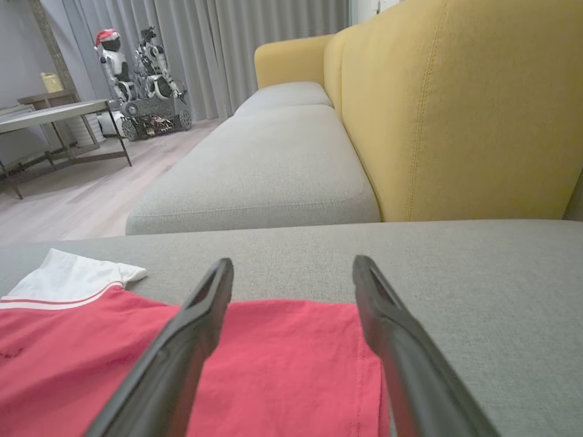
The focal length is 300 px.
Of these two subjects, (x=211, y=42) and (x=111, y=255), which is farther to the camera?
(x=211, y=42)

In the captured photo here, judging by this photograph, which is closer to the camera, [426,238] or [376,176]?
[426,238]

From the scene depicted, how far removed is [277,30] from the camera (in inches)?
129.47

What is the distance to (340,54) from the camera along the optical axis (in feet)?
4.75

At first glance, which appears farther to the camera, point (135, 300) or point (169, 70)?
point (169, 70)

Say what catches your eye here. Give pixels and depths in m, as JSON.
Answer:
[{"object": "table", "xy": [46, 115], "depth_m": 1.777}, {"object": "garment", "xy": [289, 363], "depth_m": 0.223}]

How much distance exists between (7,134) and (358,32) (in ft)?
8.04

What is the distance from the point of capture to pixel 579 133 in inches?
17.85

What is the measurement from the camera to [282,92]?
2121 mm

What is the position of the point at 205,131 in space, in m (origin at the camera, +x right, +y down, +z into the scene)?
(-0.865, -0.873, 3.079)

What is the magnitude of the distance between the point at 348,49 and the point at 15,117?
2.24m

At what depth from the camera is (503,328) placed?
0.788 feet

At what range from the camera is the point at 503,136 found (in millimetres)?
460

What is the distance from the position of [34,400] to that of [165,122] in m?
3.32

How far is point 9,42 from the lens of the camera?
252.9 centimetres

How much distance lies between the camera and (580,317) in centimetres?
24.2

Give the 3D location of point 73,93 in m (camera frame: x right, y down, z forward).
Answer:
(-2.004, -1.150, 2.777)

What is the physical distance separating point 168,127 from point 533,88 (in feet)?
10.69
